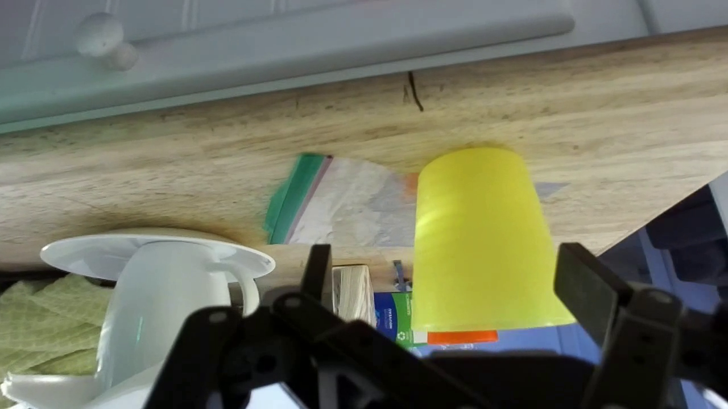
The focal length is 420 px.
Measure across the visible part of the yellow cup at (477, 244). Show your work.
Real size: about 6.8 cm
Edge pixels: (413, 259), (549, 229)
Size in pixels = sqrt((549 - 413)^2 + (259 - 229)^2) = 139 px
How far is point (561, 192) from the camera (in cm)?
27.8
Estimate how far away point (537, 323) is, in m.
0.17
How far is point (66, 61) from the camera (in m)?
0.23
